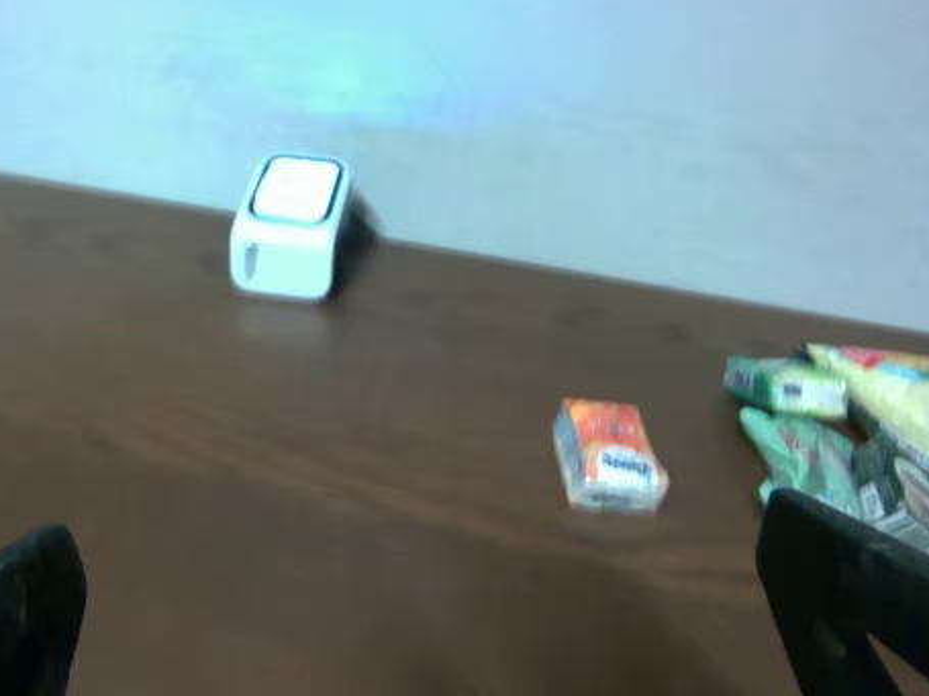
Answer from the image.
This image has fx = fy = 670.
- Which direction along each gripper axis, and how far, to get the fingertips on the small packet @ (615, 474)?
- The fingertips will meet the small packet @ (615, 474) after a gripper-frame move of 0.12 m right, 0.17 m down and 0.25 m forward.
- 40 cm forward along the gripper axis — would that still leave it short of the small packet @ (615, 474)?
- No
